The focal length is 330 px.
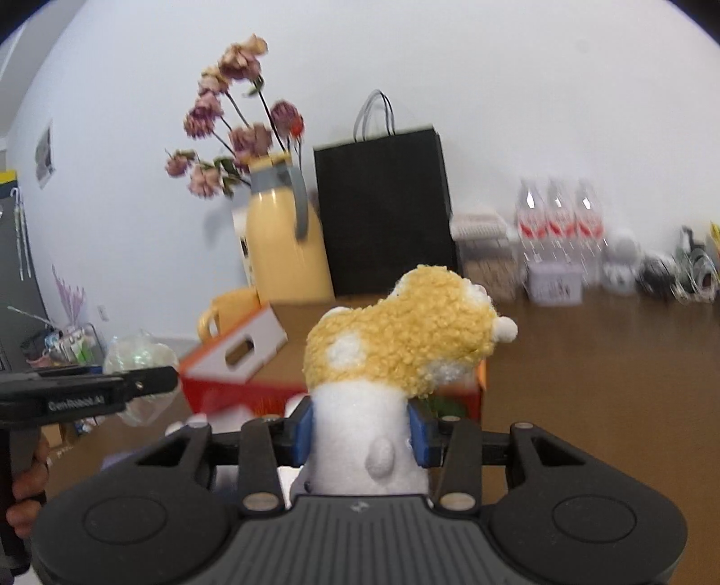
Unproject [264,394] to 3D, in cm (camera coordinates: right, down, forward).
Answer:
(-9.2, 6.7, 30.6)

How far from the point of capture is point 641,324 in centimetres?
40.6

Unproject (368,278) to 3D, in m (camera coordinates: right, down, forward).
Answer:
(0.015, -0.092, 0.666)

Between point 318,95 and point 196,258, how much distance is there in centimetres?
61.7

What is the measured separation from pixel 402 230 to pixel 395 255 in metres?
0.05

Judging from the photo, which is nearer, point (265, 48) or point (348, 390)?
point (348, 390)

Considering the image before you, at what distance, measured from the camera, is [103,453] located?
0.32 meters

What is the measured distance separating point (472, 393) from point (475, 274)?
38.0 centimetres

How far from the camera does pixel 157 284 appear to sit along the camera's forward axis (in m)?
1.07

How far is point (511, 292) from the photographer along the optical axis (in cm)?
56.3

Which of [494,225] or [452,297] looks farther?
[494,225]

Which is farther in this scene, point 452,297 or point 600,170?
point 600,170

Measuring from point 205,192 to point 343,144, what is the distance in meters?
0.29

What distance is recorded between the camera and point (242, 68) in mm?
383

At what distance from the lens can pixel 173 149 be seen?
819mm

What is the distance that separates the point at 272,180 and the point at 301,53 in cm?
41.2

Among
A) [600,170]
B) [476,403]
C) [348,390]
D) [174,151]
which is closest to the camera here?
[348,390]

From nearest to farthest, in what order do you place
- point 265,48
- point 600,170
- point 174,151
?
point 265,48
point 600,170
point 174,151

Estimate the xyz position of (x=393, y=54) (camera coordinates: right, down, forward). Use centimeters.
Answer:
(6.9, -58.5, 54.9)

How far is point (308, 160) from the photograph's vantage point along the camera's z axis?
71.0 centimetres

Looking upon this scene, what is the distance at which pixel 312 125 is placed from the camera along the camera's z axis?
676 mm

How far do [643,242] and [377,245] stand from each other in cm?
60.3

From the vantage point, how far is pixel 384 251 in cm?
63.5
